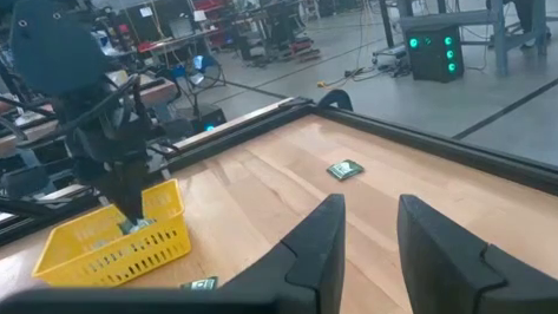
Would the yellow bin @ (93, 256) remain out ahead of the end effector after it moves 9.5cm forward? Yes.
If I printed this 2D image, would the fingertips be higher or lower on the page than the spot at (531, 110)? Lower.
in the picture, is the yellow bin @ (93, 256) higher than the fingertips No.
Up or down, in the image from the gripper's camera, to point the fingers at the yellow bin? Down.
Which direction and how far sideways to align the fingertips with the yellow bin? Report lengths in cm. 26.0cm left.
